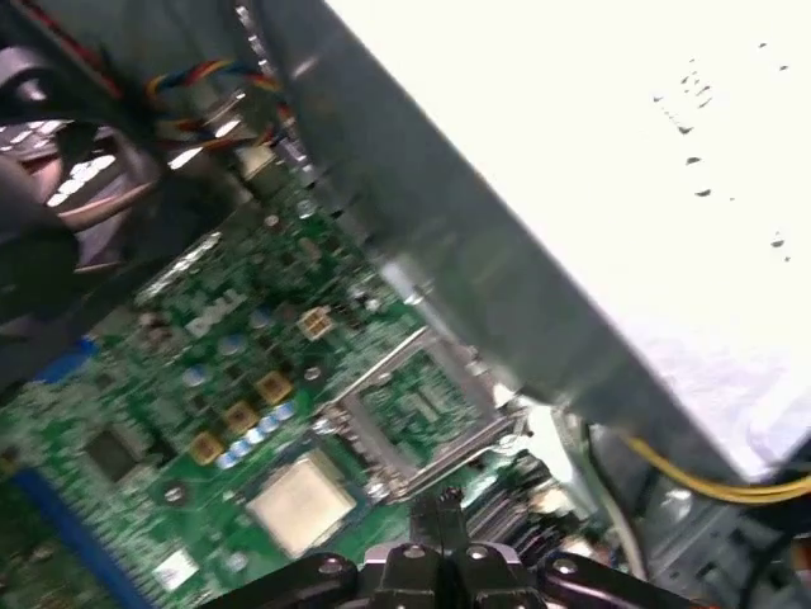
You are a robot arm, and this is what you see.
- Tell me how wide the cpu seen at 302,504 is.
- about 3.7 cm
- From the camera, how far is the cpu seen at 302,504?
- about 20.4 cm
